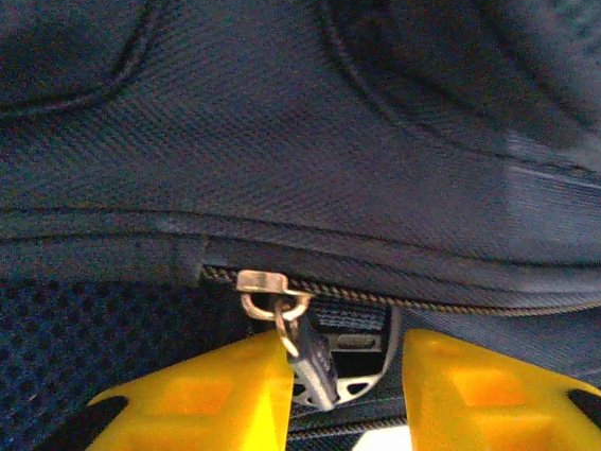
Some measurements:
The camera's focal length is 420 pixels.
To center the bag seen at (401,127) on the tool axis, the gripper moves 1.0 cm right and 4.9 cm up.
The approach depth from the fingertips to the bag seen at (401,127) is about 0.7 cm.
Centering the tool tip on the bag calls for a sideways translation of 1.0 cm right.
